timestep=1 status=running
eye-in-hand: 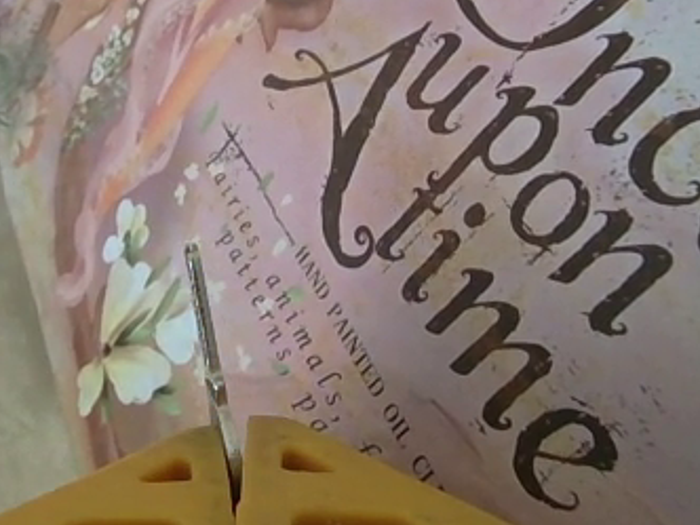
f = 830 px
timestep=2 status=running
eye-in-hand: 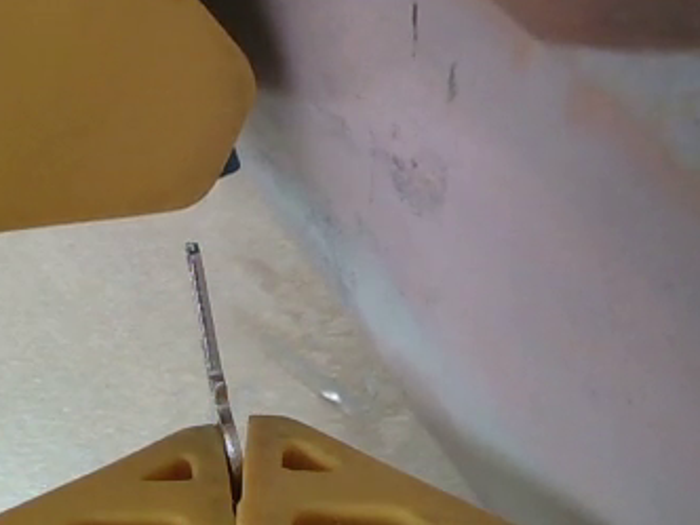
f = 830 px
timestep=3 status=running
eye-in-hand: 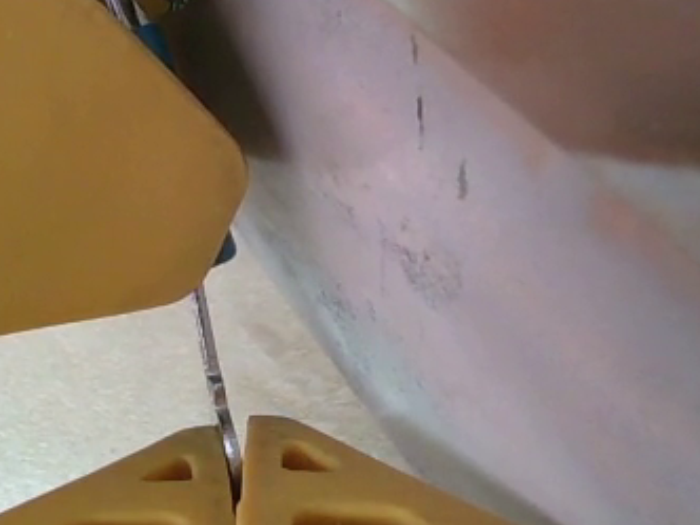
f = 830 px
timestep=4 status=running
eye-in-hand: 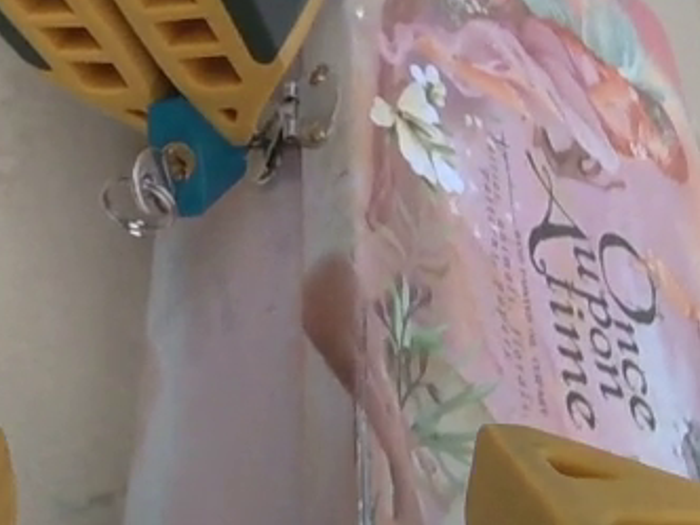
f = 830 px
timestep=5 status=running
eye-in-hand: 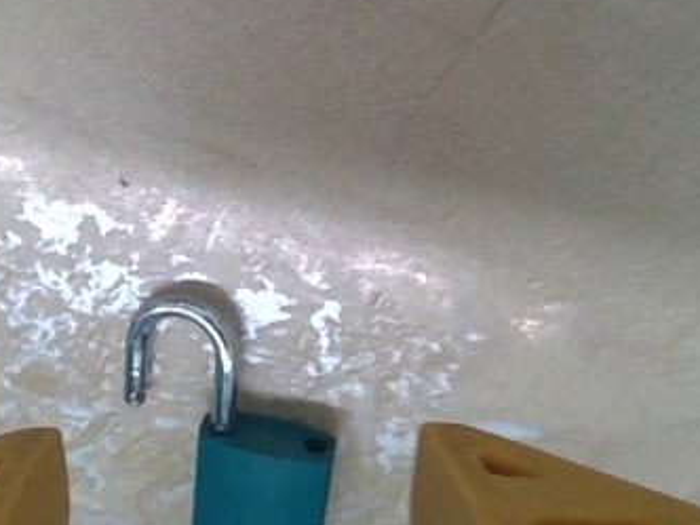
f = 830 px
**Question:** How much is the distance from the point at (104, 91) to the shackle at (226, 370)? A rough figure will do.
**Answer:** It comes to 54 millimetres.

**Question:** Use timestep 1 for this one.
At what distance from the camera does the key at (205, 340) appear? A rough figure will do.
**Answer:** About 119 millimetres.

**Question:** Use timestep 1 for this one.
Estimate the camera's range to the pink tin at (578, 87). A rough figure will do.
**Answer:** Maybe 91 millimetres.

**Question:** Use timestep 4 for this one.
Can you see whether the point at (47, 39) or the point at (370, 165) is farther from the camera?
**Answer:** The point at (370, 165) is the more distant one.

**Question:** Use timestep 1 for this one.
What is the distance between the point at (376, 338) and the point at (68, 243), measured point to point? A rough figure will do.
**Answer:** It comes to 77 millimetres.

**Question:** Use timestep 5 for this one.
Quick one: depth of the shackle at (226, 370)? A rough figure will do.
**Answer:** I'd estimate 150 millimetres.

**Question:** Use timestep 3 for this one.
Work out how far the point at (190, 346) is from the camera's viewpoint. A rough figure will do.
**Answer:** It's roughly 182 millimetres from the lens.

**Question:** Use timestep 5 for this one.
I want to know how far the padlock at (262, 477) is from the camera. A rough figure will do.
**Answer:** Depth: 149 millimetres.

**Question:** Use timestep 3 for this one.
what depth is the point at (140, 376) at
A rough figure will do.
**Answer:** 182 millimetres, roughly.

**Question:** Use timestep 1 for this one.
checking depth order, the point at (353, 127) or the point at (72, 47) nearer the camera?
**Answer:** The nearer one is the point at (353, 127).

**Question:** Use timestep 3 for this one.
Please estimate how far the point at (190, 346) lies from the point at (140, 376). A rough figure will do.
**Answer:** Straight line: 13 millimetres.

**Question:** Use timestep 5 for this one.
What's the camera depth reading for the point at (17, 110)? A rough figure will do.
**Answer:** Approximately 134 millimetres.

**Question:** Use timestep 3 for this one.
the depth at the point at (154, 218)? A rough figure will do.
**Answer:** I'd estimate 77 millimetres.

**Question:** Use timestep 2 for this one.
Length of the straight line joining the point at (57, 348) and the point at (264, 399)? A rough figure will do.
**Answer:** I get 50 millimetres.

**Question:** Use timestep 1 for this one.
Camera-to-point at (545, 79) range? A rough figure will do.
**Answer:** Roughly 94 millimetres from the viewpoint.

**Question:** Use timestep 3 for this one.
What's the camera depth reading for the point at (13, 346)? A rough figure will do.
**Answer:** The point at (13, 346) sits about 191 millimetres away.

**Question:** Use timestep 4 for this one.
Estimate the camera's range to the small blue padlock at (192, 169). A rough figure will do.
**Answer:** Depth: 169 millimetres.

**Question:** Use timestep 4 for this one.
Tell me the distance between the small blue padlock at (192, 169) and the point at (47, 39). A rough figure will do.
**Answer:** It's about 39 millimetres.

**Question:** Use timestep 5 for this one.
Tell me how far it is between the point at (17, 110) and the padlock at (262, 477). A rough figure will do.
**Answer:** Close to 76 millimetres.

